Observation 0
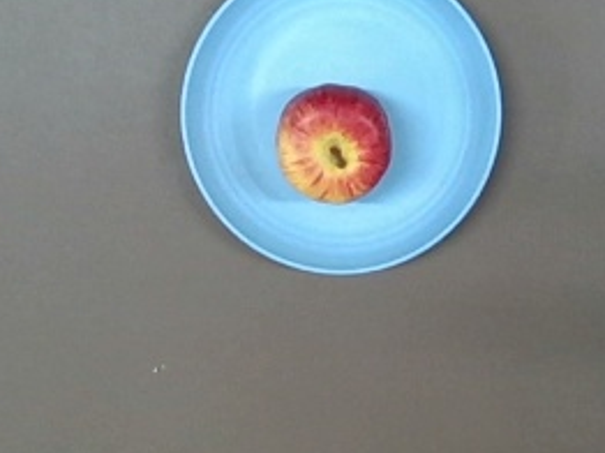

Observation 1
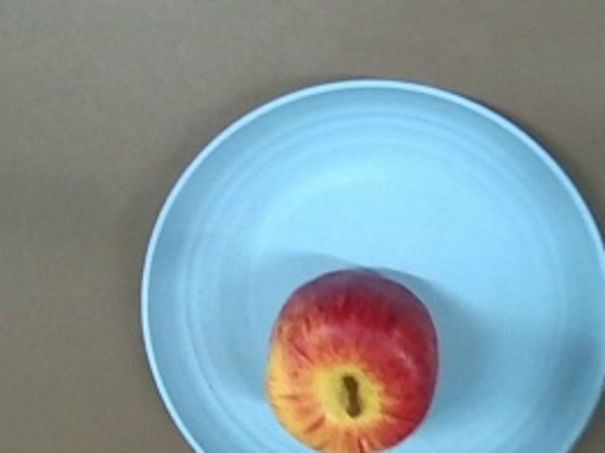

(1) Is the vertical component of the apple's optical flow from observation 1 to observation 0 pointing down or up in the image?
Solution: up
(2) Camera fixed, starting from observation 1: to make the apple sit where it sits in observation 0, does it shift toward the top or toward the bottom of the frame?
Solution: toward the top
